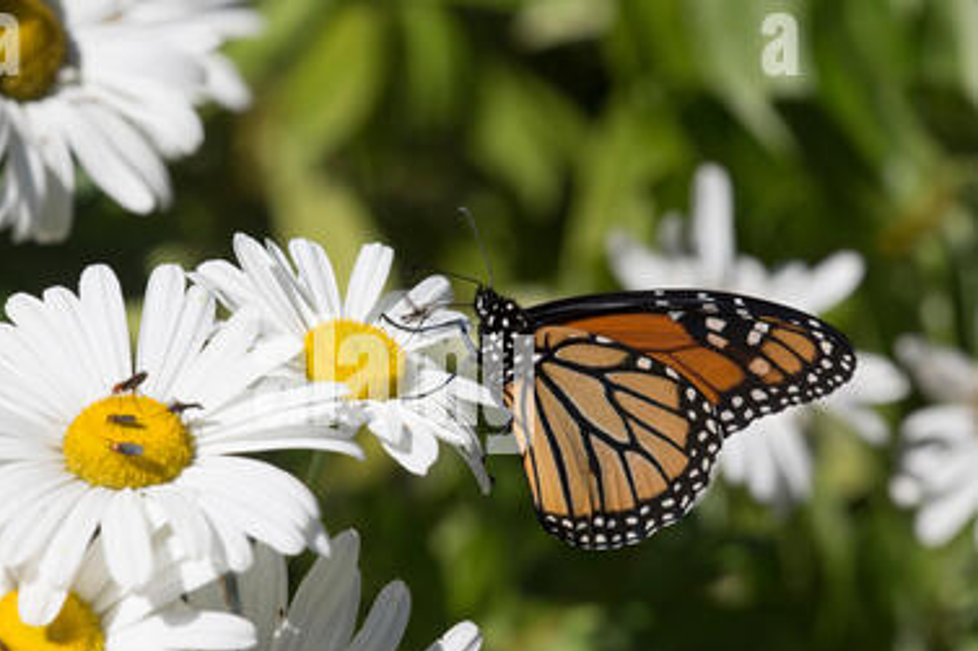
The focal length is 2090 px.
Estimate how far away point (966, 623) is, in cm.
37.4
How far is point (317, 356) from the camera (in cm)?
26.1
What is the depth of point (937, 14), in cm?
43.7
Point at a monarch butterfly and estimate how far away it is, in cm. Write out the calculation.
Location: (644, 395)
Endpoints: (514, 431), (846, 341)
Apparent span = sqrt((846 - 514)**2 + (431 - 341)**2) = 344 px
Physical span ~ 5.2 cm
Distance = focal length * physical span / apparent span = 2090 * 5.2 / 344 = 31.6 cm
